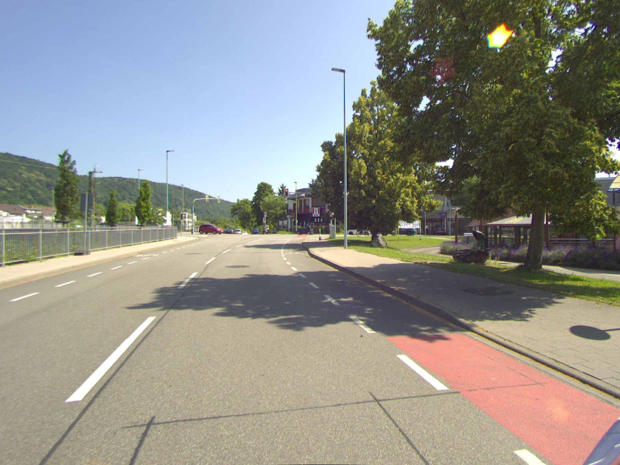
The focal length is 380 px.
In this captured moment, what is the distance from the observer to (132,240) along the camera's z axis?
94.2ft

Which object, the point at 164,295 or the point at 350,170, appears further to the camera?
the point at 350,170

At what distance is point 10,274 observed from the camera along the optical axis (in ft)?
38.2

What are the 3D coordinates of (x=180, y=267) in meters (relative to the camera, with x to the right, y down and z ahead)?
(-4.61, 1.18, 13.90)

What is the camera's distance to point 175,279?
35.2 feet

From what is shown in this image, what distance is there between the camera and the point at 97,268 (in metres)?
14.3

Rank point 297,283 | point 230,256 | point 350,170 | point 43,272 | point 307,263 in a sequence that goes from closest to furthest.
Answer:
point 297,283
point 43,272
point 307,263
point 230,256
point 350,170

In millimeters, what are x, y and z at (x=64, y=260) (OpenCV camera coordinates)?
(-10042, 1096, 16061)

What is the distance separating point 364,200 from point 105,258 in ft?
50.4

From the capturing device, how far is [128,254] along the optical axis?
20901 mm

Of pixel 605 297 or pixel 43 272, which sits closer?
pixel 605 297

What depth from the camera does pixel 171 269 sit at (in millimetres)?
13126

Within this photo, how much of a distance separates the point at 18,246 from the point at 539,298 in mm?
17143

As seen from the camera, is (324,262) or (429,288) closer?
(429,288)

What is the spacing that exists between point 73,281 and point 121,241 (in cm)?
1673

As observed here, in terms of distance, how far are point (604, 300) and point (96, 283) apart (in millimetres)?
11335

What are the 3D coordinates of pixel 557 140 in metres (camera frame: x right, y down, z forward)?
(4.56, -1.64, 6.94)

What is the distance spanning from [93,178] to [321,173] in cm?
3335

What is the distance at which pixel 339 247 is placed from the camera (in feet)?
74.9

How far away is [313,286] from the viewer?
9.50m

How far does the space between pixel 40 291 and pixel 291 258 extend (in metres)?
9.89

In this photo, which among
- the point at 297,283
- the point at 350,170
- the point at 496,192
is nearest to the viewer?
the point at 496,192

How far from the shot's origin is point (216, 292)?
334 inches
